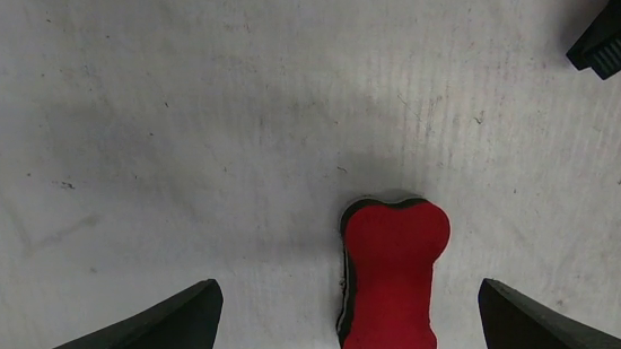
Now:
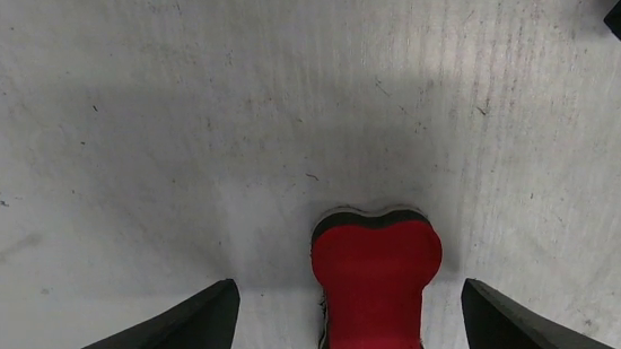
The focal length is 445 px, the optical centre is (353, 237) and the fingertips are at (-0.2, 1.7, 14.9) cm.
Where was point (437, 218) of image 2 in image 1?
[441, 208]
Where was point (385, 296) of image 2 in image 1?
[404, 269]
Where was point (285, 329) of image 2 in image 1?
[307, 308]
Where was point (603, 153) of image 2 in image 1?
[568, 157]
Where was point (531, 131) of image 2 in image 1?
[514, 138]
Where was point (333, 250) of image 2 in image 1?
[363, 227]
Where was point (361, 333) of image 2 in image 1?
[382, 303]
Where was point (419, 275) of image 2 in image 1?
[432, 250]
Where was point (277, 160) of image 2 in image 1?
[314, 155]
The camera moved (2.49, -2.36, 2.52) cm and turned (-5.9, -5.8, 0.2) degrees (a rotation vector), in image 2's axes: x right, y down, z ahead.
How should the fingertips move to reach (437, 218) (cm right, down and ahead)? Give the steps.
In image 1: (441, 208)
Lens distortion: small
Without the rotation = (441, 208) rotated by (5.9, 5.8, -0.2) degrees = (490, 160)
Shift in y = 160 - 218 = -58 px
Pixels from centre = 160 - 237 = -77 px
Depth = (focal length * move down - pixels from centre * move ahead) / shift = (445 * (-2.36) - (-77) * 2.52) / (-58) = (-1050.2 - (-194.04)) / (-58) = -856.16 / (-58) = 14.8 cm
Right of the camera = (x - centre x) * depth / focal length = (437 - 353) * 14.8 / 445 = 2.8 cm
Down from the camera = (y - centre y) * depth / focal length = (218 - 237) * 14.8 / 445 = -0.6 cm
From the fingertips = (right, down, depth) - fingertips = (2.8, -0.6, 14.8) - (-0.2, 1.7, 14.9) = (3.0, -2.3, -0.1) cm
Between the fingers? no
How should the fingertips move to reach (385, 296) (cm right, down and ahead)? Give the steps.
In image 1: (404, 269)
Lens distortion: small
Without the rotation = (404, 269) rotated by (5.9, 5.8, -0.2) degrees = (450, 223)
Shift in y = 223 - 296 = -73 px
Pixels from centre = 223 - 237 = -14 px
Depth = (focal length * move down - pixels from centre * move ahead) / shift = (445 * (-2.36) - (-14) * 2.52) / (-73) = (-1050.2 - (-35.28)) / (-73) = -1014.92 / (-73) = 13.9 cm
Right of the camera = (x - centre x) * depth / focal length = (385 - 353) * 13.9 / 445 = 1.0 cm
Down from the camera = (y - centre y) * depth / focal length = (296 - 237) * 13.9 / 445 = 1.8 cm
From the fingertips = (right, down, depth) - fingertips = (1.0, 1.8, 13.9) - (-0.2, 1.7, 14.9) = (1.2, 0.1, -1.0) cm
Between the fingers? yes
